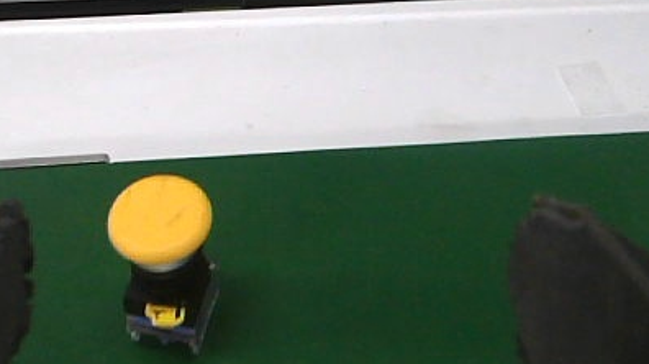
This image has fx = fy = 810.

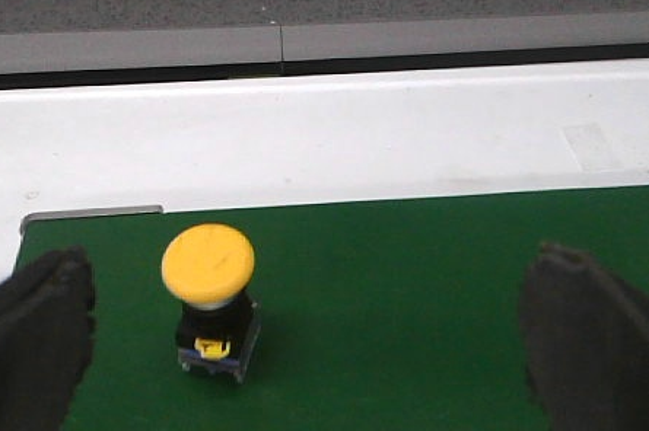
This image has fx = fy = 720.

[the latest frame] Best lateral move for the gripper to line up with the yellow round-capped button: left.
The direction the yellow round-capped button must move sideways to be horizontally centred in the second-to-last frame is right.
